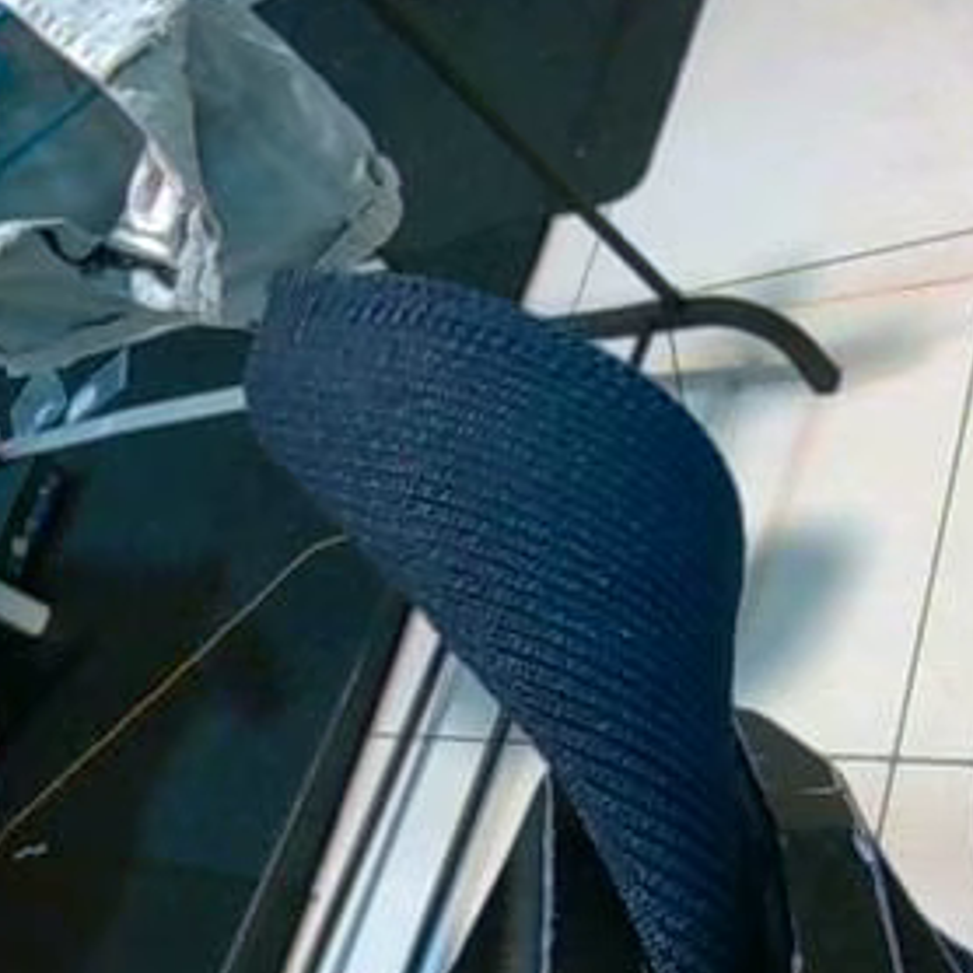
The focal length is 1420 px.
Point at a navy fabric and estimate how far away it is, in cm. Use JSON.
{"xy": [523, 488], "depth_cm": 7.7}
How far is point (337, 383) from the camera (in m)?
0.09
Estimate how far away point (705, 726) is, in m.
0.08
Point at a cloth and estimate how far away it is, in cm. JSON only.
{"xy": [141, 159], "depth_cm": 89.7}
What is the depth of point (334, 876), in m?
1.32
